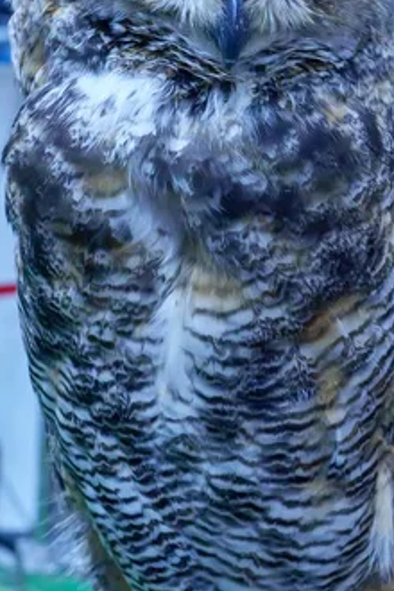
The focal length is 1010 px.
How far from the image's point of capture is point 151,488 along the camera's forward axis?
831 mm

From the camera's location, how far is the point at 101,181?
2.33 ft

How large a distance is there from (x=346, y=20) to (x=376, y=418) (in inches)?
12.6

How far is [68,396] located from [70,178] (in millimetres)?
195

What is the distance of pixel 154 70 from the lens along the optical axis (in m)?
0.70

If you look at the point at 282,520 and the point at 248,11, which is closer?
the point at 248,11

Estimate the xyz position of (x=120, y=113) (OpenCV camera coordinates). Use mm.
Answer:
(-53, -126, 702)

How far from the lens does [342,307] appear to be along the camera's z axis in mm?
747

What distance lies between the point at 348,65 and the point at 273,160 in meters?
0.10

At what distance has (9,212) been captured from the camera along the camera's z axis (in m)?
0.78

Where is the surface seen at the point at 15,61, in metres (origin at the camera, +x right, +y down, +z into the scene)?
(-0.15, -0.19, 0.82)

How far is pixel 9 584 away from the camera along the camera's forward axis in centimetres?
274

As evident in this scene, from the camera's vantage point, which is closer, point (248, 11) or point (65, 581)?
point (248, 11)

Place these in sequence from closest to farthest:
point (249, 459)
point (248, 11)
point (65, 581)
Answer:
1. point (248, 11)
2. point (249, 459)
3. point (65, 581)

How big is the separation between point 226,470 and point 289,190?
0.76 ft

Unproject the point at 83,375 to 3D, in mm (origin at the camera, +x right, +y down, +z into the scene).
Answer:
(-88, 62, 790)

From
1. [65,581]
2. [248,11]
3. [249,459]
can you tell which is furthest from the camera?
[65,581]

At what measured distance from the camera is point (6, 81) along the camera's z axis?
1.83 m

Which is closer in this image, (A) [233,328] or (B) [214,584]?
(A) [233,328]

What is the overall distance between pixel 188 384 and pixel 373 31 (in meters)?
0.29

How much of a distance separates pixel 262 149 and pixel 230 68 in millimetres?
59

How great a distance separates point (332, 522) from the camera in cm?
84

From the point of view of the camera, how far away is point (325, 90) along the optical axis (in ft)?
2.38
